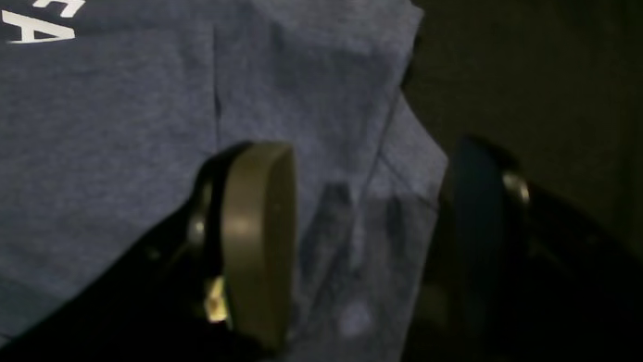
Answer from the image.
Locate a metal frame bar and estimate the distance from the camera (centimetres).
I'd need a view that shows the metal frame bar, and this one doesn't.
From the camera, how far is the t-shirt at (5, 126)? Roughly is fine. Tell me briefly.
Close to 26 centimeters.
Checking: how far is the surface at (607, 152) from my camera right now? Roughly is fine. Tell me briefly.
Maybe 27 centimeters.
From the camera, how far is the surface at (308, 333)? Roughly is fine. Tell me briefly.
Approximately 24 centimeters.
